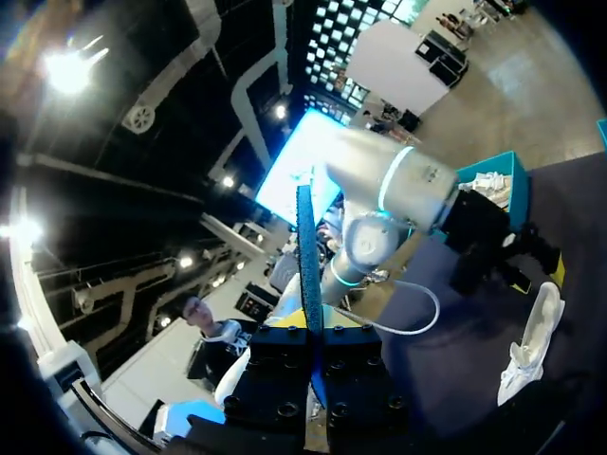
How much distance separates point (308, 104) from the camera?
19.702 ft

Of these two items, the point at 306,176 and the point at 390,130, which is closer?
the point at 306,176

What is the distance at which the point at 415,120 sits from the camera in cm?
458.4

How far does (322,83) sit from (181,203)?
5877mm

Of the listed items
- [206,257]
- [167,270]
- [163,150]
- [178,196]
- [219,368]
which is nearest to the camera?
[219,368]

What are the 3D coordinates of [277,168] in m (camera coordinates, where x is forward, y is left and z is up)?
(1.723, 0.357, 0.589)

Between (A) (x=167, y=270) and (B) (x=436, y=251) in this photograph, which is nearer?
(B) (x=436, y=251)

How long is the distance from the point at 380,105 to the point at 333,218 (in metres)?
5.010

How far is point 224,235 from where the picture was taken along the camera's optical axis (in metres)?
5.965

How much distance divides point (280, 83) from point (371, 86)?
2872 mm

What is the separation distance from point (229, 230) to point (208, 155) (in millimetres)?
2458

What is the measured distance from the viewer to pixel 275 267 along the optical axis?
3.273 m

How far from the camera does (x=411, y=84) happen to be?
386.9 centimetres

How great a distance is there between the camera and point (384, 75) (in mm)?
4062

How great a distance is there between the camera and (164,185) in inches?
150.86

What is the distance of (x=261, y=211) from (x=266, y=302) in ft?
10.432

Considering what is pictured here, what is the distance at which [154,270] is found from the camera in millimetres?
4261

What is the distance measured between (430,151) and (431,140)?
1.350ft

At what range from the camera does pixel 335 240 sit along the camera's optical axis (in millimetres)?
2986

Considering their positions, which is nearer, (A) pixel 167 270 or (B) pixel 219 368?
(B) pixel 219 368

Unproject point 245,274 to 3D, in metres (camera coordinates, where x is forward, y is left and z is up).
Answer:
(5.984, 2.278, -1.314)

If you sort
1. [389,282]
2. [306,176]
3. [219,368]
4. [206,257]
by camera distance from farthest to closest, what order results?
[206,257]
[389,282]
[306,176]
[219,368]

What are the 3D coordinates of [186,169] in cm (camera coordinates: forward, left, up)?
(422.2, 340.6, 167.2)
